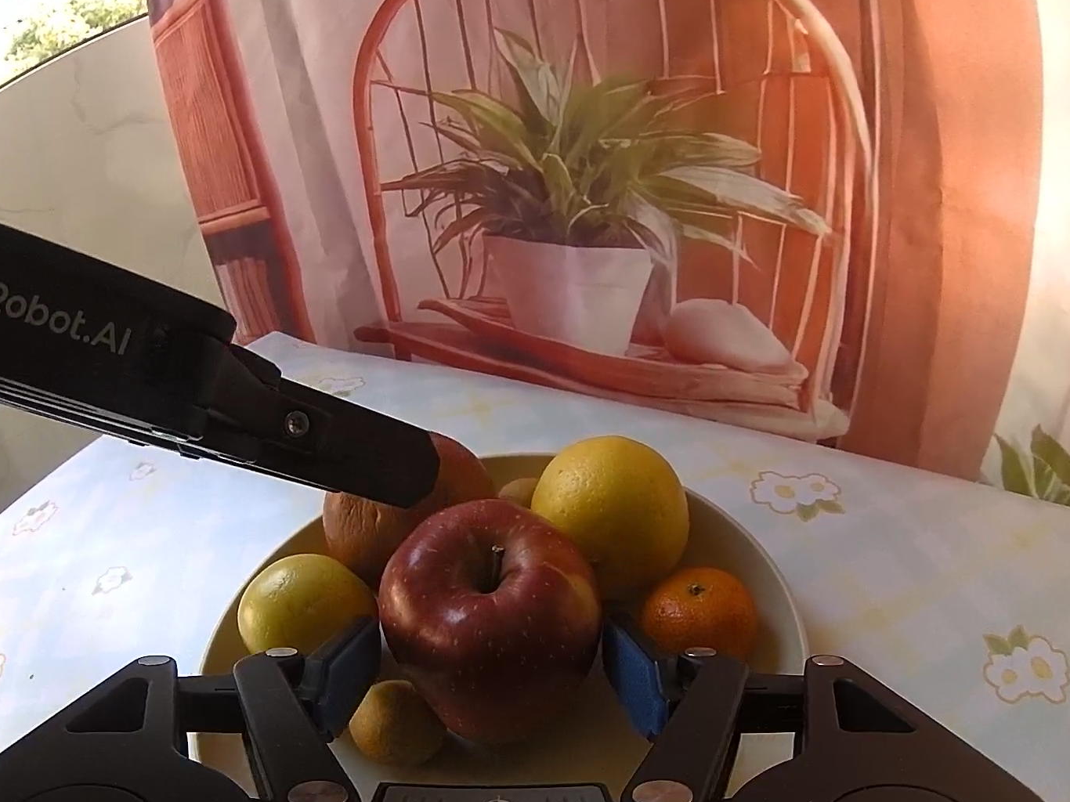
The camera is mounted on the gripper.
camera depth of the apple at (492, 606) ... 120mm
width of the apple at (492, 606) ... 48mm
